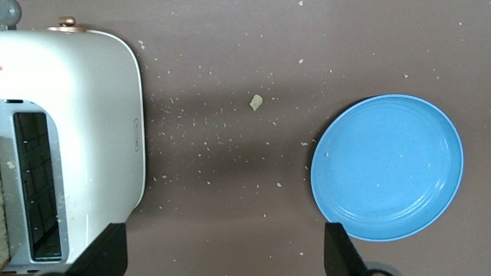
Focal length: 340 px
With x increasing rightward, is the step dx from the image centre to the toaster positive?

No.

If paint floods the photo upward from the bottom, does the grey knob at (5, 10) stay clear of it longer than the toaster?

Yes.

